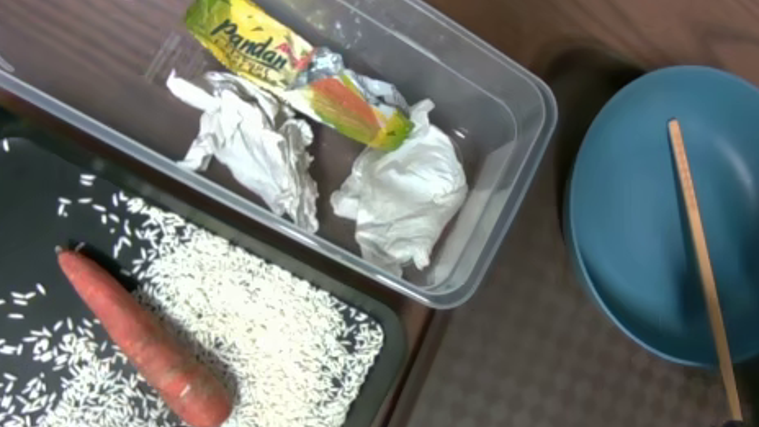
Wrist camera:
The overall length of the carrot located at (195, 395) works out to 127 mm.
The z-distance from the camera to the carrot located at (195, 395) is 293 mm.
